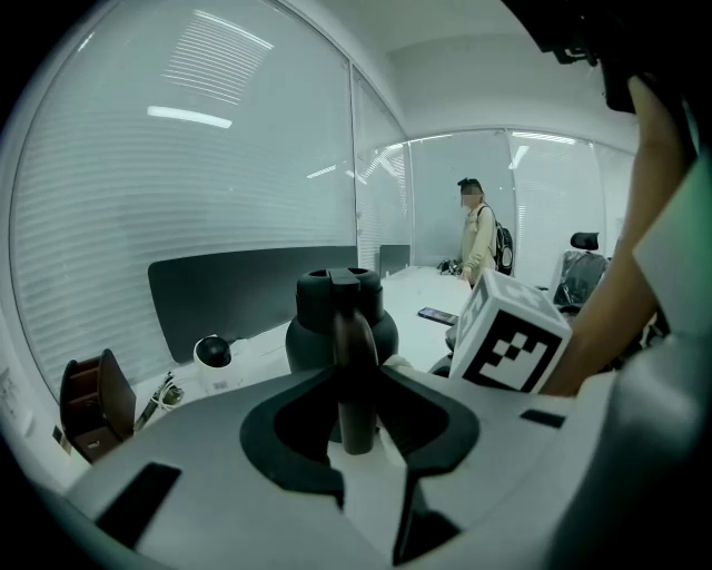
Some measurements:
the person at x=481, y=236 camera range ... 49.5 inches
the surface at x=491, y=196 camera range ... 54.0 inches
the surface at x=219, y=357 camera range ... 9.1 inches
the surface at x=229, y=156 camera range ... 14.0 inches
the surface at x=379, y=245 camera range ... 45.7 inches
